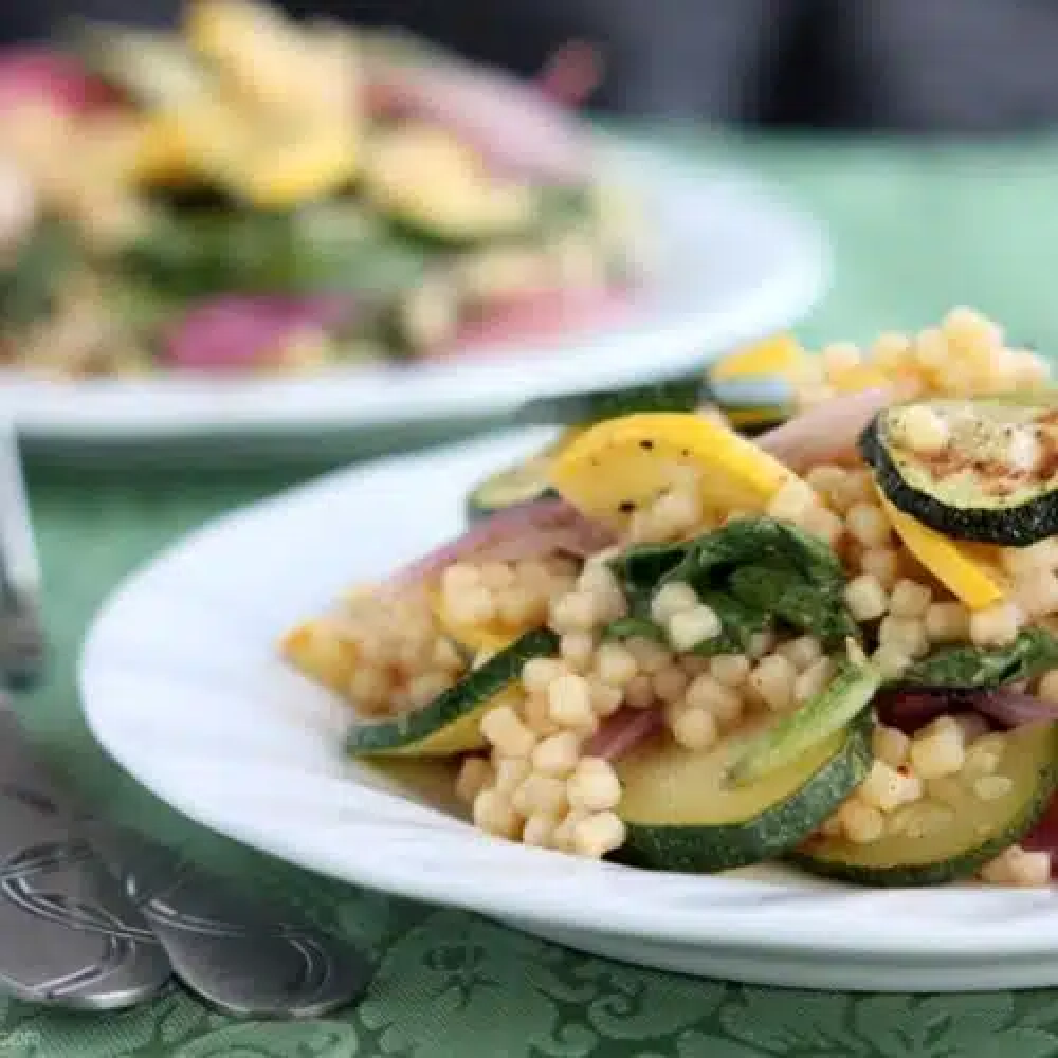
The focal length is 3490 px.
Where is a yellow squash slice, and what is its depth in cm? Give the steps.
Pixel: (659, 466)
Edges: (551, 468), (790, 470)
Apparent size = √((790 − 551)² + (470 − 468)²) = 239 px
Physical size ≈ 4.1 cm
Depth = focal length × physical size / apparent size = 3490 × 4.1 / 239 = 59.9 cm
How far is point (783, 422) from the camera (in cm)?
63.3
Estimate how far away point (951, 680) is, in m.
0.57
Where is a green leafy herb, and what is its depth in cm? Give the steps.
Pixel: (745, 580)
Edges: (610, 563), (843, 593)
Apparent size = √((843 − 610)² + (593 − 563)²) = 235 px
Physical size ≈ 3.9 cm
Depth = focal length × physical size / apparent size = 3490 × 3.9 / 235 = 57.9 cm
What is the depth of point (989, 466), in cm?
57.9
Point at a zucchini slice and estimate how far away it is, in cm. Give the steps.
Pixel: (731, 815)
Edges: (625, 824), (868, 769)
Apparent size = √((868 − 625)² + (824 − 769)²) = 249 px
Physical size ≈ 4.1 cm
Depth = focal length × physical size / apparent size = 3490 × 4.1 / 249 = 57.5 cm
